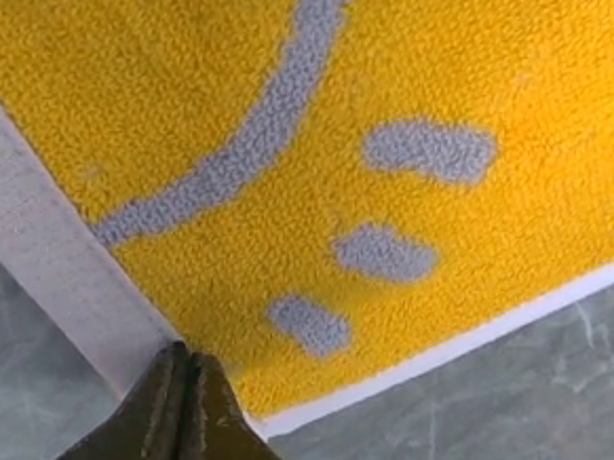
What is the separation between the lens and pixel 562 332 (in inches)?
6.81

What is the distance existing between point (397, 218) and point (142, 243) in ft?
0.141

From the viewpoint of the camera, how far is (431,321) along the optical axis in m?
0.157

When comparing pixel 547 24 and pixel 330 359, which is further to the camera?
pixel 330 359

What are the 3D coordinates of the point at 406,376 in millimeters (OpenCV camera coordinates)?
(19, 29, 163)

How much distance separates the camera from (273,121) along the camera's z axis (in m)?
0.126

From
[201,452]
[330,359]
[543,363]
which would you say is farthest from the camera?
[543,363]

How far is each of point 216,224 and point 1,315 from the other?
0.040m

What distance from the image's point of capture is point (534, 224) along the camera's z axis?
5.92 inches

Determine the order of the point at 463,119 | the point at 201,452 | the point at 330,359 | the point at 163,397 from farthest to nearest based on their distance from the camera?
1. the point at 330,359
2. the point at 463,119
3. the point at 163,397
4. the point at 201,452

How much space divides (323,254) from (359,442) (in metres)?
0.053

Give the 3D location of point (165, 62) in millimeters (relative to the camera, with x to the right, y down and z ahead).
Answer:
(-20, -24, 116)

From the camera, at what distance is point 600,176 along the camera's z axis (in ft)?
0.487

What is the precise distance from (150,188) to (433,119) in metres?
0.045

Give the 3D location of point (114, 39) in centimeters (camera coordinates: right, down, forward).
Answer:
(-2.7, -2.6, 11.3)

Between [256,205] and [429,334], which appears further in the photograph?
[429,334]

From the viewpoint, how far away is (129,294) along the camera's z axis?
0.137 meters

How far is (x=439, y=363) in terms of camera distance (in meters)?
0.164

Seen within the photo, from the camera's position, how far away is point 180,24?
0.114m

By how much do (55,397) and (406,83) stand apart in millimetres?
83

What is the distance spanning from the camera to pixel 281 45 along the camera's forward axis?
12.0 cm

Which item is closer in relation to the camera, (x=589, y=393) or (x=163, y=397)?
(x=163, y=397)
